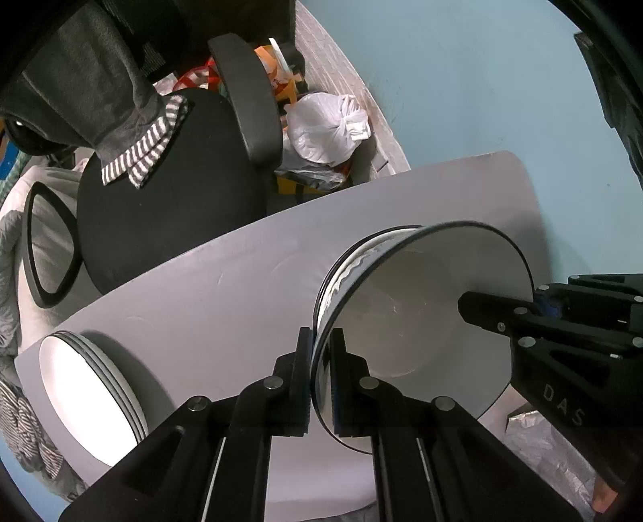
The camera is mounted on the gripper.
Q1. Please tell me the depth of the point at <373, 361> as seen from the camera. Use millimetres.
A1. Roughly 140 mm from the viewpoint.

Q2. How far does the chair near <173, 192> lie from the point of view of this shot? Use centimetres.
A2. The chair near <173, 192> sits about 38.6 cm away.

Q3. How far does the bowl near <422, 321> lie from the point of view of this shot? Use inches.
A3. About 5.5 in.

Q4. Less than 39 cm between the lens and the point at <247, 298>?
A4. yep

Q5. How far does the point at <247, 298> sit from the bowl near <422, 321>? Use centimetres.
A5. roughly 13.0 cm

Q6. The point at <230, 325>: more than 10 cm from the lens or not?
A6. yep

